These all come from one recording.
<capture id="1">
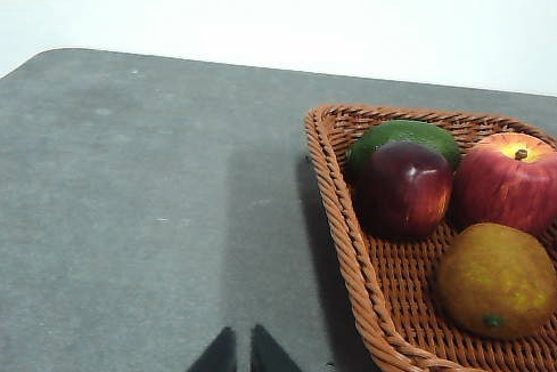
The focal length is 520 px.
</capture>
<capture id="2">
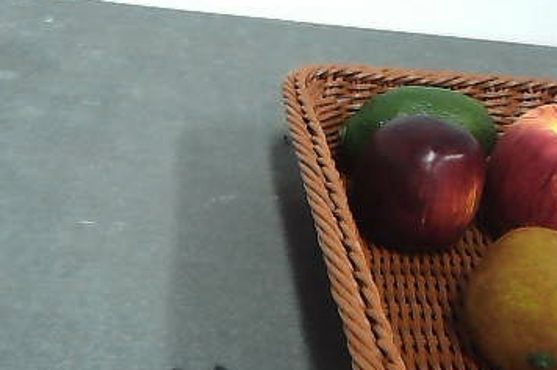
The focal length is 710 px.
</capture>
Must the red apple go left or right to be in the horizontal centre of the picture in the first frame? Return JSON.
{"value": "left"}
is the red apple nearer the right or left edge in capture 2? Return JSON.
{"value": "right"}
